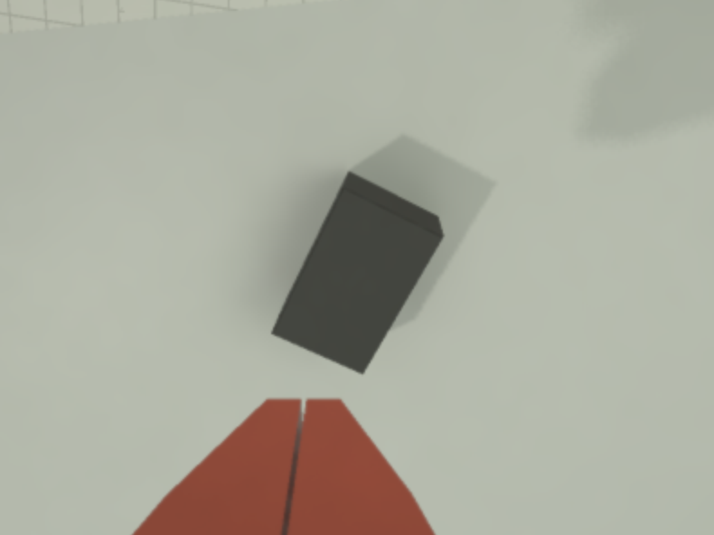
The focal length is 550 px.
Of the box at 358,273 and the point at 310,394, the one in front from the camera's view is the box at 358,273.
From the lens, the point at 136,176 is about 20.4 cm away.
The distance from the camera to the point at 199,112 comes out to 19.5 cm.
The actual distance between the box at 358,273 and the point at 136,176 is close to 9.0 cm.
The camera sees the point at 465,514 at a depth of 25.5 cm.
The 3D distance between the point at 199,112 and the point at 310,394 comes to 12.1 cm.
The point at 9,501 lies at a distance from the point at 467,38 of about 29.0 cm.
